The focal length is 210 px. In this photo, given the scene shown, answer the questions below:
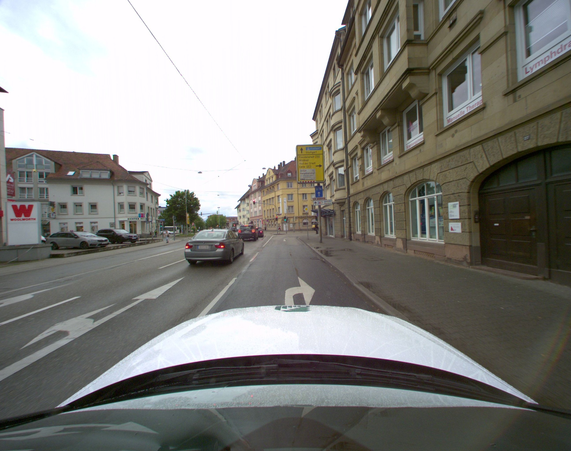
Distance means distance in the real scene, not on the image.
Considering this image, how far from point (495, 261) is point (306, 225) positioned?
51.8m

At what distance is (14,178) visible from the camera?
23164mm

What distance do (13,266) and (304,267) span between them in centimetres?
1521

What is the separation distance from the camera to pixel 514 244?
5.22 meters

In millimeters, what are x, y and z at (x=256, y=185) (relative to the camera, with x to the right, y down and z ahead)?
(-12268, -14036, 78236)

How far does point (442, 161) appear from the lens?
6985 mm

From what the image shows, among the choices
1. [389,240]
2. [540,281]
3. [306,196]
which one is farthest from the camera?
[306,196]

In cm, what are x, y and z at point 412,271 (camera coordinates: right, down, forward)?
(363, 138, 633)

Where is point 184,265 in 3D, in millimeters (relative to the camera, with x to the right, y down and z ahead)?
(-4106, 1610, 8374)

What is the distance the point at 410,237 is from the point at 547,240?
4.66 m

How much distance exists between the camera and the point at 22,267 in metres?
10.7

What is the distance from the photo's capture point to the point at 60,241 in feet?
57.7

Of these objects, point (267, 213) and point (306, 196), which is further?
point (267, 213)

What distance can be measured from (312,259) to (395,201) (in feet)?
15.6

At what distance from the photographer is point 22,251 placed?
41.7ft

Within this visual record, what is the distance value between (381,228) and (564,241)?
7.47 m

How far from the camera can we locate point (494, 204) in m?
5.65

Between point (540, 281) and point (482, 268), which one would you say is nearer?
point (540, 281)

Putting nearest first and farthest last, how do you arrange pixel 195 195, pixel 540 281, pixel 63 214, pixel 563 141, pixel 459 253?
1. pixel 563 141
2. pixel 540 281
3. pixel 459 253
4. pixel 63 214
5. pixel 195 195

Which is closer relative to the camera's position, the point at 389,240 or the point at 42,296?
the point at 42,296

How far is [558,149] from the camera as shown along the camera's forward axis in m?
4.29

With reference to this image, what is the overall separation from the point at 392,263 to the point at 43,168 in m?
57.6

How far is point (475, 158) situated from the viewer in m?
5.80
